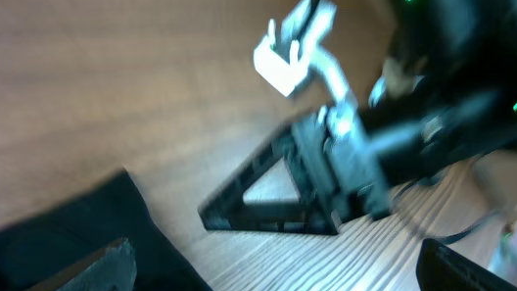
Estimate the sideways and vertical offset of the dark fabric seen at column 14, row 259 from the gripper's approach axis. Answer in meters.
Left: 0.180 meters; down: 0.094 meters.
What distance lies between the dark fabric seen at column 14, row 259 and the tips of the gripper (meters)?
0.221 meters.
